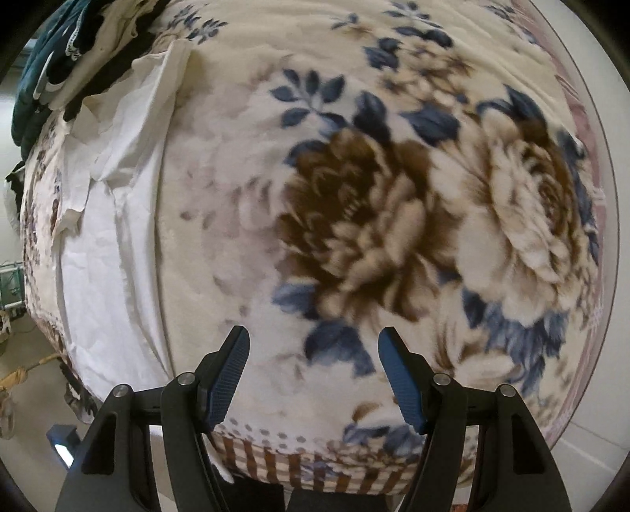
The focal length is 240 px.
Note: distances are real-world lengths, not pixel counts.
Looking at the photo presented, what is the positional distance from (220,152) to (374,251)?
0.509 ft

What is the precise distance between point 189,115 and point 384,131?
0.624 feet

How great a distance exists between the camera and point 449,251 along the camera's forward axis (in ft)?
0.517

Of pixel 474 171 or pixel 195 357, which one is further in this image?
pixel 195 357

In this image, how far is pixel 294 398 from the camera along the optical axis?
0.629ft

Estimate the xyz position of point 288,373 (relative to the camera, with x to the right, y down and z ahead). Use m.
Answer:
(-0.024, 0.092, 0.190)

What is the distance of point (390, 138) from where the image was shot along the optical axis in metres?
0.158

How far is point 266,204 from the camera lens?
7.11 inches

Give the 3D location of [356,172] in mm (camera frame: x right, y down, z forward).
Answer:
(29, -69, 167)

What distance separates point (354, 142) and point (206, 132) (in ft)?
0.451

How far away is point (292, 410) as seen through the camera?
194 mm

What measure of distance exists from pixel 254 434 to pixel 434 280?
23.5 centimetres

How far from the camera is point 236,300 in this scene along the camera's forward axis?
0.192 meters

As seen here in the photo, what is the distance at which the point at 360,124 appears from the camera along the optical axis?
0.528ft

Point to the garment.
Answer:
(106,268)

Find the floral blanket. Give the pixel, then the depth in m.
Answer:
(394, 221), 0.164 m

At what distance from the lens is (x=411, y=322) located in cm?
16.7

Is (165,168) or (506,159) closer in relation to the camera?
(506,159)
